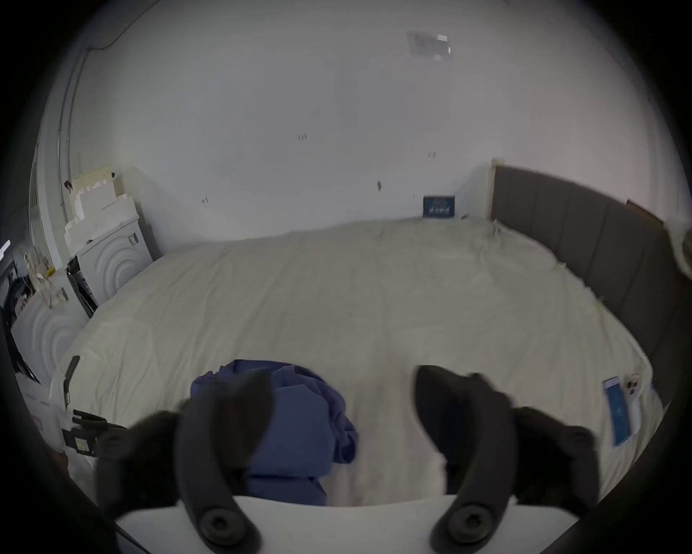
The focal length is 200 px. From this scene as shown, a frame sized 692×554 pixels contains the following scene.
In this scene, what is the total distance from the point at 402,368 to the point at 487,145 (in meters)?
1.14

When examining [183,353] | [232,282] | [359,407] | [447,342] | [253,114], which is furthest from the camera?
[253,114]

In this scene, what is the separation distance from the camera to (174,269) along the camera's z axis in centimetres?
76.4

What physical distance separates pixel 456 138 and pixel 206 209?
142.0 cm

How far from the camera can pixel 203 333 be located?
405 millimetres

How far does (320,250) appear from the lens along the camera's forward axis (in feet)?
2.40

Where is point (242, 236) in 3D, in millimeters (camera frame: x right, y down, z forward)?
(-607, -237, 1079)

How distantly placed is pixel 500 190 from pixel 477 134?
32.3 centimetres

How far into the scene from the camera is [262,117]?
74.3 centimetres

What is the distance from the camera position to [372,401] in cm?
26.7

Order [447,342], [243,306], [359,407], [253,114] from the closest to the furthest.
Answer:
[359,407], [447,342], [243,306], [253,114]

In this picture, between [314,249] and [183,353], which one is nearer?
[183,353]

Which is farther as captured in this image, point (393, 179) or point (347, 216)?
point (347, 216)

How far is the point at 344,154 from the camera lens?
0.85m

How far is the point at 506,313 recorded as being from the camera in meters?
0.35

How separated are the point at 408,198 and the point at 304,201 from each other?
524 mm

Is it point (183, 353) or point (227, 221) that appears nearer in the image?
point (183, 353)

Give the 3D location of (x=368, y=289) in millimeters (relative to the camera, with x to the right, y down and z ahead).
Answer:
(54, 30, 492)

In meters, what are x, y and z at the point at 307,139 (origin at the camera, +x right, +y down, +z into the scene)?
(-0.185, -0.648, 0.815)

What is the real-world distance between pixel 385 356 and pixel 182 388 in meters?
0.40

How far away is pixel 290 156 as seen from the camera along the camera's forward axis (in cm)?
85.6

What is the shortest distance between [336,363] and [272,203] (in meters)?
0.92

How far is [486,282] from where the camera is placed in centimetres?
44.7
